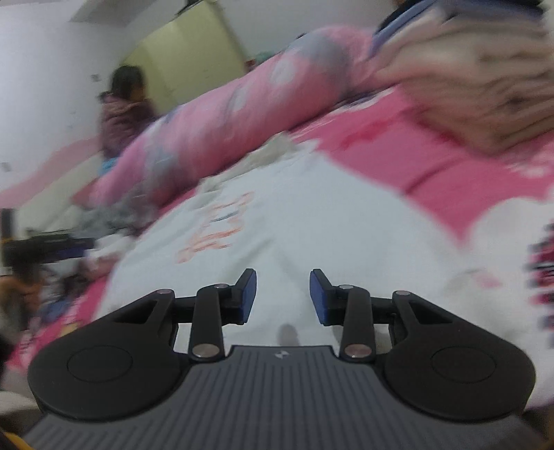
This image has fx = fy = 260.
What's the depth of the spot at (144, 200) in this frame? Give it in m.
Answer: 0.747
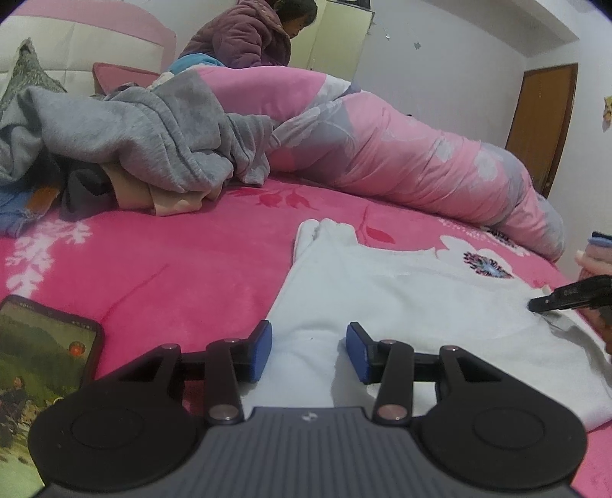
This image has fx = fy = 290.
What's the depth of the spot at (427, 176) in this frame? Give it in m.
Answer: 0.595
